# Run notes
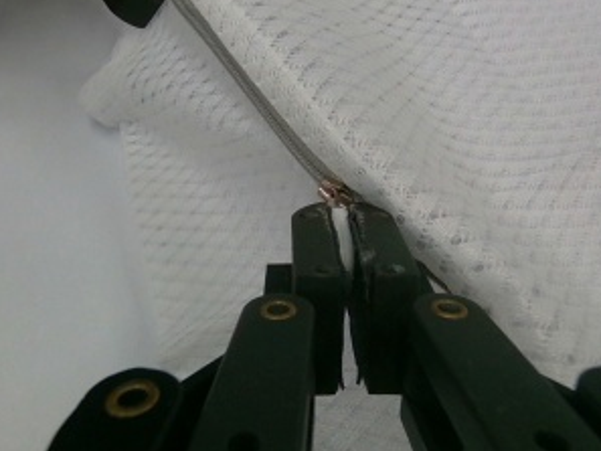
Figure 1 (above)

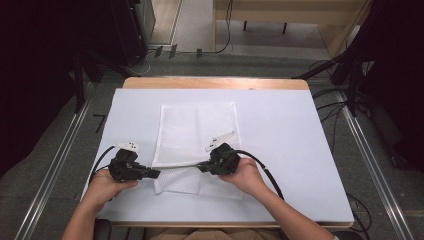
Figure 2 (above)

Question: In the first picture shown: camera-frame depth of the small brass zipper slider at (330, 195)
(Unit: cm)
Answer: 10.7 cm

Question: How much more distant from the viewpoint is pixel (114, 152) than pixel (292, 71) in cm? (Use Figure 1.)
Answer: 9.4 cm

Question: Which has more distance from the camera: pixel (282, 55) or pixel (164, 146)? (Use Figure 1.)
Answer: Pixel (164, 146)

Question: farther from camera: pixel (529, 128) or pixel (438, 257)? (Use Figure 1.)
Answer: Pixel (529, 128)

